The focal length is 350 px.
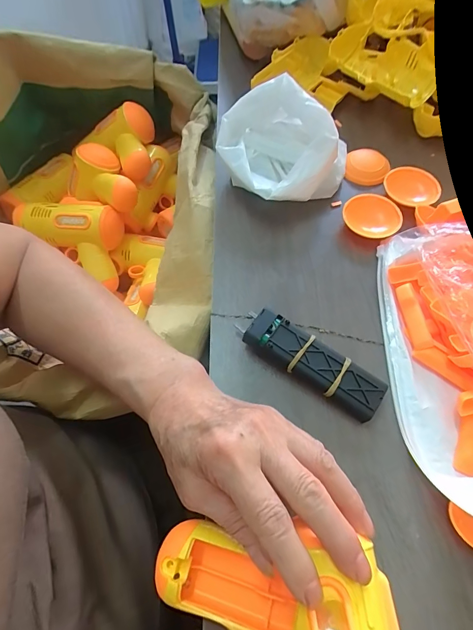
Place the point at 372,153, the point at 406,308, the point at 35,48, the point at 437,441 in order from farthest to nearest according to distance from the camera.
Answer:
the point at 35,48 → the point at 372,153 → the point at 406,308 → the point at 437,441

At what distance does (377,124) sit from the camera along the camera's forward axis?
431mm

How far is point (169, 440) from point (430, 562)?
0.593 ft

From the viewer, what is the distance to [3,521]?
0.163 meters

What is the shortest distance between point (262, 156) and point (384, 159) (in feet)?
0.451

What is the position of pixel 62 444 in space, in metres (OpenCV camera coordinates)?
(-0.139, 0.104, 0.277)

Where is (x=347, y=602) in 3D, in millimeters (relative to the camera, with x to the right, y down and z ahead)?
(51, 133, 160)

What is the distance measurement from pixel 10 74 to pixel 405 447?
59.4 cm

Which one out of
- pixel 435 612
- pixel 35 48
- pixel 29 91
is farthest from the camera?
pixel 29 91

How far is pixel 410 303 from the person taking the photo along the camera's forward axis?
28.6 cm

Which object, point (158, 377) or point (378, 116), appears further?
point (378, 116)

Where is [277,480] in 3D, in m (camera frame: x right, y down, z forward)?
(0.020, 0.083, 0.172)

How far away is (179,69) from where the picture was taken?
48.4 centimetres

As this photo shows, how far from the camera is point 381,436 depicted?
0.250 metres

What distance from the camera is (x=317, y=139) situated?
0.323 m

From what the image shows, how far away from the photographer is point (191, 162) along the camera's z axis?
39.3cm

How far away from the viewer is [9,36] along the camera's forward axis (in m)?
0.417

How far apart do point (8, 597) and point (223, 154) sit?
35.4 centimetres

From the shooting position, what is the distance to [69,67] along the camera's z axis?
449 mm

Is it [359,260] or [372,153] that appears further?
[372,153]

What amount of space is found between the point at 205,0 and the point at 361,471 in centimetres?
70.5

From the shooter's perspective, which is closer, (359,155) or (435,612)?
(435,612)

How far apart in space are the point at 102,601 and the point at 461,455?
10.40 inches
